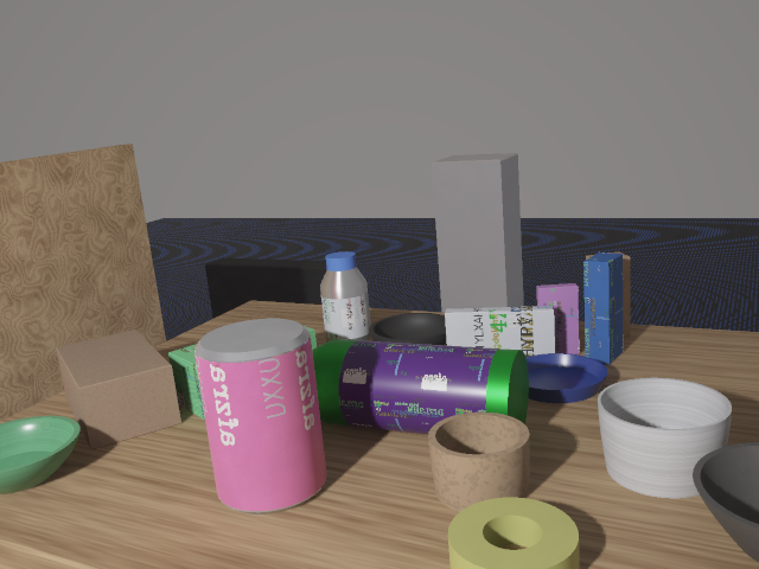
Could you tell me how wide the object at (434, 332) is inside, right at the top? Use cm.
7.7 cm.
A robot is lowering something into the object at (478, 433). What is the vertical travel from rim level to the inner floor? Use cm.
3.6 cm.
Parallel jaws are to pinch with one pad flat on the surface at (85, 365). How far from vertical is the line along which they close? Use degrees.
0°.
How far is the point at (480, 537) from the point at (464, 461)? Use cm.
5.4 cm.
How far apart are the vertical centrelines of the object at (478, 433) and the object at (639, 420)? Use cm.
11.9 cm.
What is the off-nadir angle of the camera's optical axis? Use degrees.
75°.
